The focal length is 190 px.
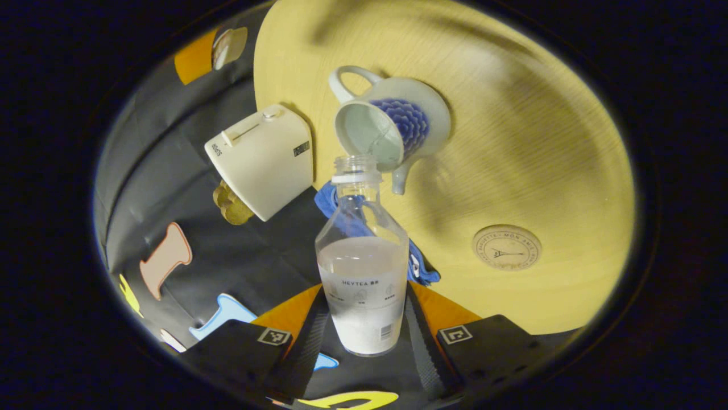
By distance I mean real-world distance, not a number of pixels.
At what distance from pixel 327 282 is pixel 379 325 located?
0.05 m

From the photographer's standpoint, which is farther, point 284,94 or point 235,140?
point 284,94

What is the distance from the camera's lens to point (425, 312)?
8.7 centimetres

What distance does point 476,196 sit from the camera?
17.4 cm

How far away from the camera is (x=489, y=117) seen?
0.350 ft

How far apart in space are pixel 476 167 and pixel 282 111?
310 mm

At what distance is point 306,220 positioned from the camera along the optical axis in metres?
0.43

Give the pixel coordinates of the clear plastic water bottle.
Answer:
(364, 267)

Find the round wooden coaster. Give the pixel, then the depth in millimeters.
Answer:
[506,247], 180 millimeters

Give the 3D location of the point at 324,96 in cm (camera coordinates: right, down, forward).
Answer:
(-5.7, -18.2, 20.9)

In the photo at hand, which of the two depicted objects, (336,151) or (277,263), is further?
(277,263)

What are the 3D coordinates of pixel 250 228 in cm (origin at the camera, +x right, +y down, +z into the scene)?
(-26.2, 5.2, 35.8)

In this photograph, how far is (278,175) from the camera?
281 millimetres

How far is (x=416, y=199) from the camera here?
25.0 cm

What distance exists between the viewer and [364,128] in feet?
0.46

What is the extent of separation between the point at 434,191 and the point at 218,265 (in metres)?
0.46

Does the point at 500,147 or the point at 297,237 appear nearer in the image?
the point at 500,147

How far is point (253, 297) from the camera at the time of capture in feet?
1.06
